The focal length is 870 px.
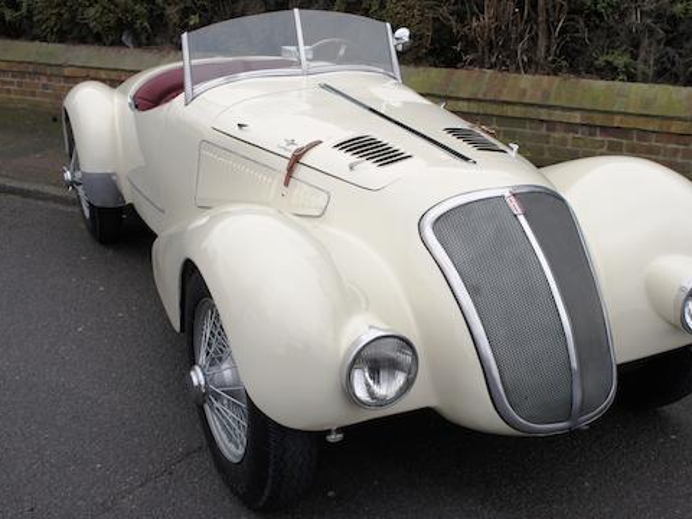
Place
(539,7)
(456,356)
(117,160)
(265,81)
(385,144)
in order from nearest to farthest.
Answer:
(456,356) < (385,144) < (265,81) < (117,160) < (539,7)

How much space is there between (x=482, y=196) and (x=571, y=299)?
46 cm

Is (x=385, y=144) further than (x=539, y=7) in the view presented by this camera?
No

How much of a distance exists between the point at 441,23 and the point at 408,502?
5287 millimetres

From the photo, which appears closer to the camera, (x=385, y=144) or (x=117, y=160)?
(x=385, y=144)

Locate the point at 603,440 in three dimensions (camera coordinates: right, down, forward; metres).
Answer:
(1.03, 0.72, 3.44)

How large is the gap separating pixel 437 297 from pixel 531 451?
37.4 inches

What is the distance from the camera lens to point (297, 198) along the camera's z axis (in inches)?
133

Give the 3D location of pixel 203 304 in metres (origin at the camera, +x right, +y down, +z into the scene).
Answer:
(-0.53, 0.17, 3.23)

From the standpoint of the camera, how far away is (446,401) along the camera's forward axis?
278cm

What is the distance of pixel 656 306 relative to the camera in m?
3.03

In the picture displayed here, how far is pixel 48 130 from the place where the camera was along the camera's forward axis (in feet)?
29.2

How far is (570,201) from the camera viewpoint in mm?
3388

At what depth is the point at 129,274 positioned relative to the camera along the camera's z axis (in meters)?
5.29

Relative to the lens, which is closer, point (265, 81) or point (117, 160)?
point (265, 81)

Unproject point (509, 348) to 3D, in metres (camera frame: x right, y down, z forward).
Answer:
(0.52, 0.28, 2.74)

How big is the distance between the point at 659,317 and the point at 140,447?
2.04m

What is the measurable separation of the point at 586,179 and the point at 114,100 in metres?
3.15

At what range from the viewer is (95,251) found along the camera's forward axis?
5689 mm

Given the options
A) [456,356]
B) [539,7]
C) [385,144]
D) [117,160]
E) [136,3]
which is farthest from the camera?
[136,3]

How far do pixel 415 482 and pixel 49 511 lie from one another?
1.31 meters

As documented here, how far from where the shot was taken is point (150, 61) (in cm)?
857

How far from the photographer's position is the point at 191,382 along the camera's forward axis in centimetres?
324
